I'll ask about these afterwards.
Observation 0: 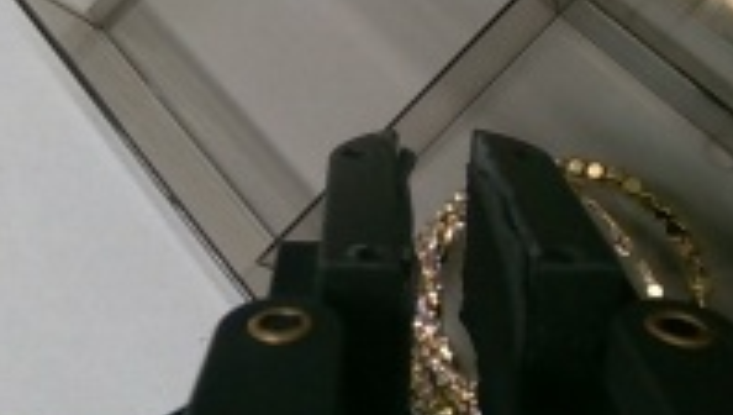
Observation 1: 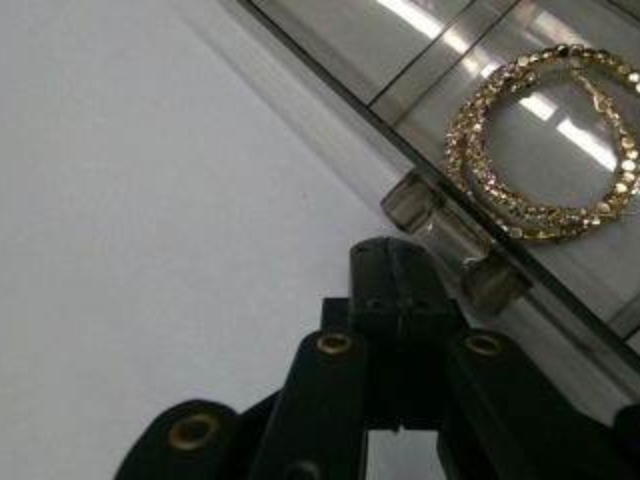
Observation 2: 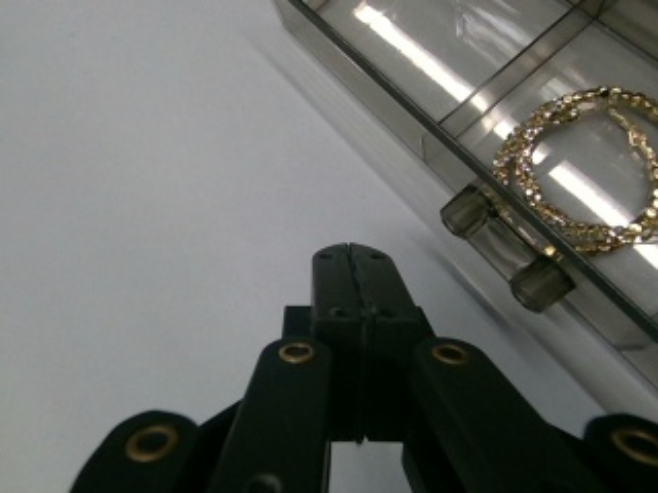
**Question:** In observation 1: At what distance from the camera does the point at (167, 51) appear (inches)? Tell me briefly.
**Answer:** Roughly 5.6 inches from the viewpoint.

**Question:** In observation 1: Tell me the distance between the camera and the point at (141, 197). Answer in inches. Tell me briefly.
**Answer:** 5.3 inches from the camera.

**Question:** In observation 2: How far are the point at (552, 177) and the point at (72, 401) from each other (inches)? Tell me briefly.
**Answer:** Roughly 6.5 inches.

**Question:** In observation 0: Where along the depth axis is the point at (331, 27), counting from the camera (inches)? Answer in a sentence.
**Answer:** The depth is 5.9 inches.

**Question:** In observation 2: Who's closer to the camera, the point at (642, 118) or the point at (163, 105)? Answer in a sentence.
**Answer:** The point at (642, 118) is closer.

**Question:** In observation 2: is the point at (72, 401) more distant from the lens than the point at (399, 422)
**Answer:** yep

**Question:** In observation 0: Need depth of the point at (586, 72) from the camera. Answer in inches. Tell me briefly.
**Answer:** Somewhere near 5.2 inches.

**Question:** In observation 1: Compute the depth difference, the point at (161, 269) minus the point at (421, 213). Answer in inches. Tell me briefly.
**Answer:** 1.6 inches farther.

